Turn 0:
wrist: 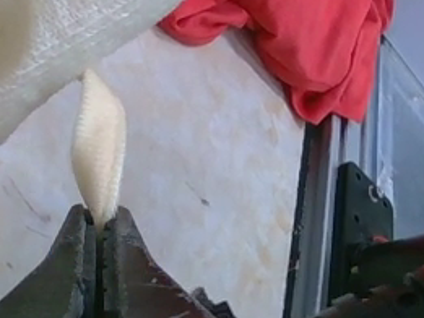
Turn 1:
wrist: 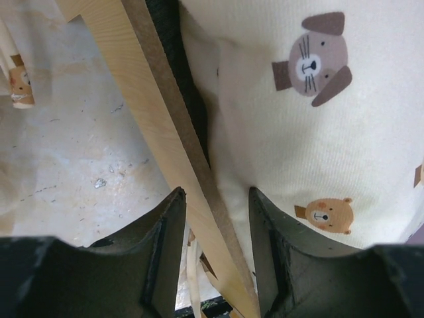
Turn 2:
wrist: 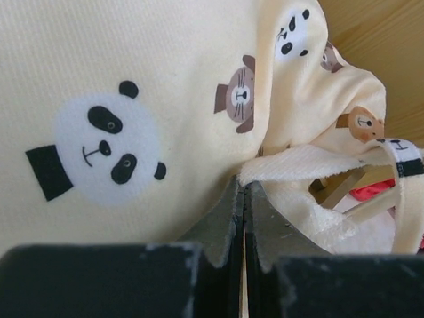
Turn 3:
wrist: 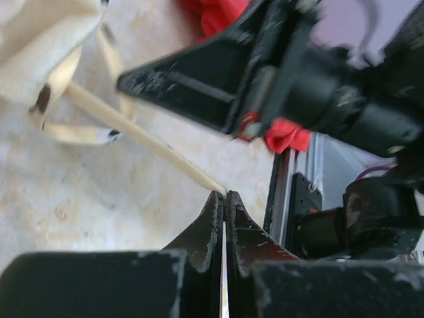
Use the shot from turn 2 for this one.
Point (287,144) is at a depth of 16cm.
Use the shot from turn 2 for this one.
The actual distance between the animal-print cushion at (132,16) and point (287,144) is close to 9cm.
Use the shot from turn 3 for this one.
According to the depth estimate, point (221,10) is 37cm from the camera.
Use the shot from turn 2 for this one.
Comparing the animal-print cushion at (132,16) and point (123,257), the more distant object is the animal-print cushion at (132,16).
